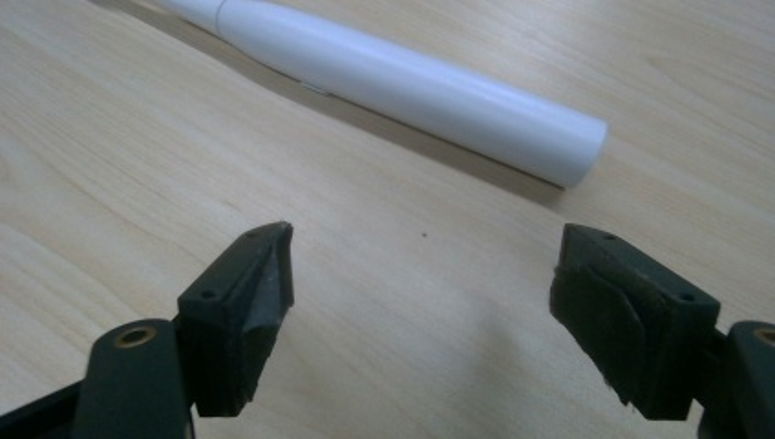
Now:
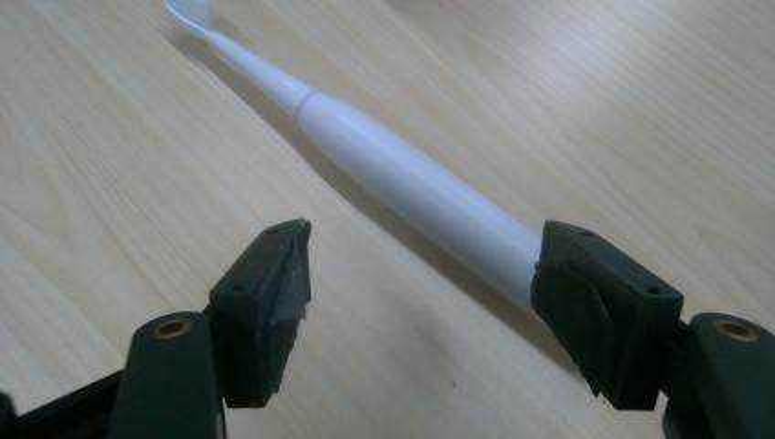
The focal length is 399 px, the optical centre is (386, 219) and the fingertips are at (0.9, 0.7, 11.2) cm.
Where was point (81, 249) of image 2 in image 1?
[23, 187]
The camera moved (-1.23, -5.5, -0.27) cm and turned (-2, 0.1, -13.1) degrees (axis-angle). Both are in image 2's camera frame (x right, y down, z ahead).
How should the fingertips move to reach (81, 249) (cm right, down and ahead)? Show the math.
Same point in image 1: (23, 187)
Lens distortion: small
With the camera's turn undone = (23, 187) rotated by (2, -0.1, 13.1) degrees = (38, 91)
Parallax in y = 91 - 249 = -158 px
Pixels from centre = 91 - 219 = -128 px
Depth = (focal length * move down - pixels from centre * move ahead) / parallax = (399 * (-5.5) - (-128) * (-0.27)) / (-158) = (-2194.5 - 34.56) / (-158) = -2229.06 / (-158) = 14.1 cm
Right of the camera = (x - centre x) * depth / focal length = (81 - 386) * 14.1 / 399 = -10.8 cm
Down from the camera = (y - centre y) * depth / focal length = (249 - 219) * 14.1 / 399 = 1.1 cm
Offset = (right, down, depth) - fingertips = (-10.8, 1.1, 14.1) - (0.9, 0.7, 11.2) = (-11.7, 0.4, 2.9) cm
Between the fingers? no
